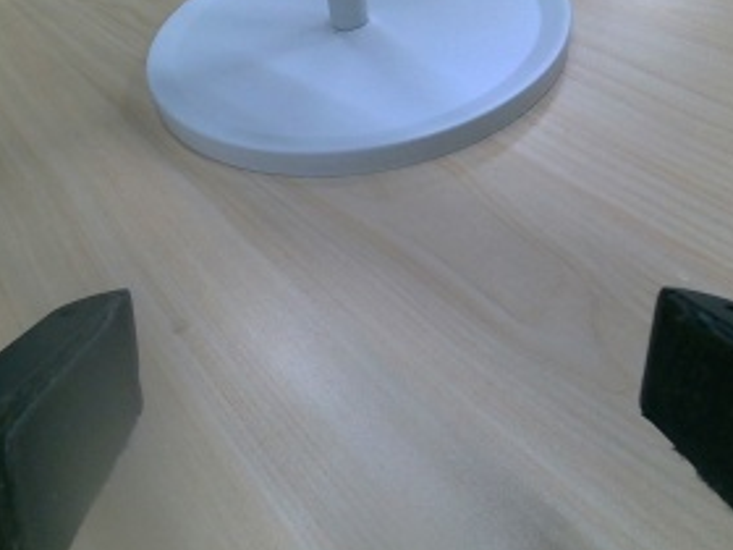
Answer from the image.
Query: Give the depth of the surface at (509, 200) relative to the camera. Roughly is fine. Don't use digits.
Result: Twenty-one centimetres
Query: Give the depth of the surface at (153, 341) relative to the camera. Roughly is fine. Don't use digits.
Result: Eighteen centimetres
Query: Give the depth of the surface at (137, 548) relative to the camera. Roughly is fine. Don't use digits.
Result: Fourteen centimetres
Query: Give the depth of the surface at (147, 425) relative to the camera. Roughly is fine. Don't use digits.
Result: Seventeen centimetres
Query: Give the depth of the surface at (642, 470) relative to the camera. Roughly is fine. Don't use digits.
Result: Fourteen centimetres
Query: Give the depth of the surface at (71, 66) relative to the camera. Roughly is fine. Don't use digits.
Result: Thirty-one centimetres
Query: What's the spatial distance between the surface at (71, 66) and the surface at (509, 200)? Roughly is fine. Don't use digits.
Result: Twenty-six centimetres
